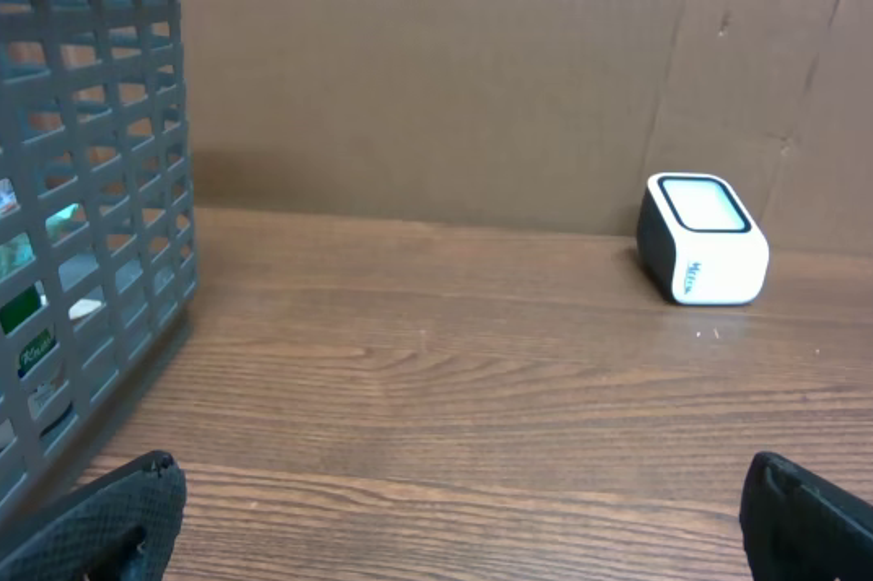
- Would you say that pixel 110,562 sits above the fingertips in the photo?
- no
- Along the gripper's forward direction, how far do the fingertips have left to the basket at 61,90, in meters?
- 0.171 m
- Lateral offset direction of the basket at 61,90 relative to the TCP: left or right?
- left
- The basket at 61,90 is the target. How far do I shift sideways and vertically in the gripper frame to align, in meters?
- 0.171 m to the left; 0.052 m up
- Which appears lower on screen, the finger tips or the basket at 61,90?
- the finger tips
